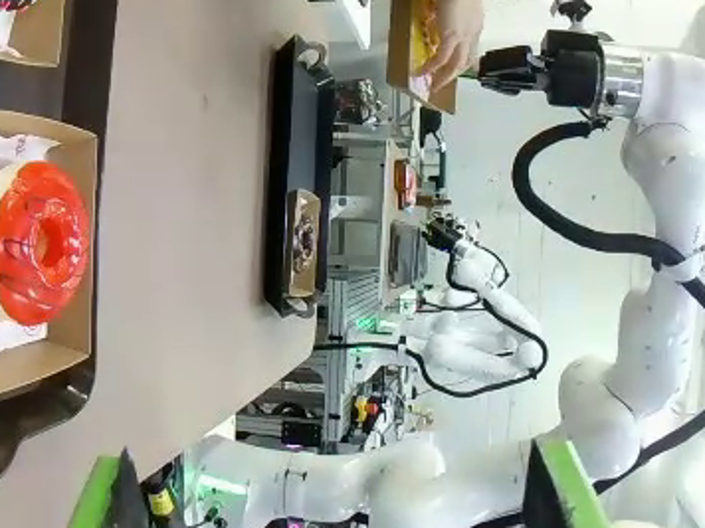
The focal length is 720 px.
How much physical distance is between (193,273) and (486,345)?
2.107 metres

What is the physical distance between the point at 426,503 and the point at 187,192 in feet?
1.999

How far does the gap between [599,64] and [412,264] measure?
226.1 centimetres

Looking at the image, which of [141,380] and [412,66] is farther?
[412,66]

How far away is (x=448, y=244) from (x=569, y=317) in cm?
207.3

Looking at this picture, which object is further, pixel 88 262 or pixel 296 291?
pixel 296 291

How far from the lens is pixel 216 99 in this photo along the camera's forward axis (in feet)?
2.395

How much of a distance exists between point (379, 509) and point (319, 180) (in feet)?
1.796

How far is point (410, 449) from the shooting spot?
3.678 feet

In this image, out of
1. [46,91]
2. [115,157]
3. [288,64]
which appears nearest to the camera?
[46,91]

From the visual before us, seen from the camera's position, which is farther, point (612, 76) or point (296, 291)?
point (296, 291)

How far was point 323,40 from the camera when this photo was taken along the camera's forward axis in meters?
1.222

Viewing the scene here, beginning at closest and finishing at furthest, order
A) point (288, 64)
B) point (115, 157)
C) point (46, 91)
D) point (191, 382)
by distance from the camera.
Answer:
point (46, 91), point (115, 157), point (191, 382), point (288, 64)

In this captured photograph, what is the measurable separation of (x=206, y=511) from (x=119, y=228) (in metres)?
0.687

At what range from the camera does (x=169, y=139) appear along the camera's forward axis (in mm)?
623

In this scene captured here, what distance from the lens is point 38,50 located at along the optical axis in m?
0.370

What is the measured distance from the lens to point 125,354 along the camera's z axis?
22.28 inches

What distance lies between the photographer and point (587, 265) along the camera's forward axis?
183.54 inches

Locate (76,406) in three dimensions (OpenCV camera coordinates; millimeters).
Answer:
(-180, 95, 441)

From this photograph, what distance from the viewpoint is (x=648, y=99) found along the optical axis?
2.524ft

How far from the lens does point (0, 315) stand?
0.363 metres

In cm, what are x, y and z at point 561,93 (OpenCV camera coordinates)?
(24.2, -19.4, 78.8)

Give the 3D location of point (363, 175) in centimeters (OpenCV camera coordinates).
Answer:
(4.5, -36.3, 291.4)
